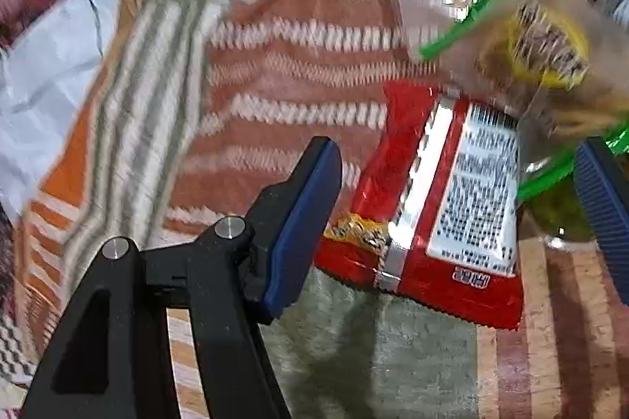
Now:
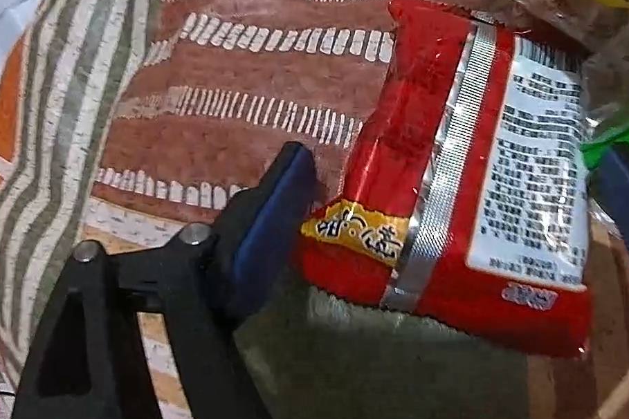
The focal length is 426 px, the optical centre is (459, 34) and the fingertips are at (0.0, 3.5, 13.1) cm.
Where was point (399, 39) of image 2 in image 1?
[389, 111]
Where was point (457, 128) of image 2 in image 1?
[424, 168]
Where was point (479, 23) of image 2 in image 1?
[443, 98]
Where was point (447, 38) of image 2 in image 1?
[419, 109]
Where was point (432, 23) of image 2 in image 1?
[410, 100]
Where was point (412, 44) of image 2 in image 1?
[397, 114]
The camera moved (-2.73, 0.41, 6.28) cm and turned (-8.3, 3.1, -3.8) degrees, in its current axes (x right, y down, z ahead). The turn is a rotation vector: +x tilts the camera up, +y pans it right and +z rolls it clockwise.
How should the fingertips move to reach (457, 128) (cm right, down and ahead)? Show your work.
Same point in image 1: (424, 168)
Lens distortion: small
Without the rotation = (424, 168) rotated by (8.3, -3.1, 3.8) degrees = (396, 100)
Parallax in x = 396 - 457 = -61 px
Pixels from centre = 396 - 459 = -63 px
Depth = (focal length * move right - pixels from centre * move ahead) / parallax = (426 * (-2.73) - (-63) * 6.28) / (-61) = (-1162.98 - (-395.64)) / (-61) = -767.34 / (-61) = 12.6 cm
Right of the camera = (x - centre x) * depth / focal length = (457 - 459) * 12.6 / 426 = -0.1 cm
Down from the camera = (y - centre y) * depth / focal length = (128 - 34) * 12.6 / 426 = 2.8 cm
Offset = (right, down, depth) - fingertips = (-0.1, 2.8, 12.6) - (0.0, 3.5, 13.1) = (-0.1, -0.7, -0.5) cm
If I closed now, would that point be between the fingertips? yes
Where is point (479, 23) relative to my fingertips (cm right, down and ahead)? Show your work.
Same point in image 1: (443, 98)
Lens distortion: small
Without the rotation = (443, 98) rotated by (8.3, -3.1, 3.8) degrees = (418, 34)
Parallax in x = 418 - 479 = -61 px
Pixels from centre = 418 - 459 = -41 px
Depth = (focal length * move right - pixels from centre * move ahead) / parallax = (426 * (-2.73) - (-41) * 6.28) / (-61) = (-1162.98 - (-257.48)) / (-61) = -905.5 / (-61) = 14.8 cm
Right of the camera = (x - centre x) * depth / focal length = (479 - 459) * 14.8 / 426 = 0.7 cm
Down from the camera = (y - centre y) * depth / focal length = (23 - 34) * 14.8 / 426 = -0.4 cm
Offset = (right, down, depth) - fingertips = (0.7, -0.4, 14.8) - (0.0, 3.5, 13.1) = (0.7, -3.9, 1.7) cm
If I closed now, would that point be between the fingertips? no
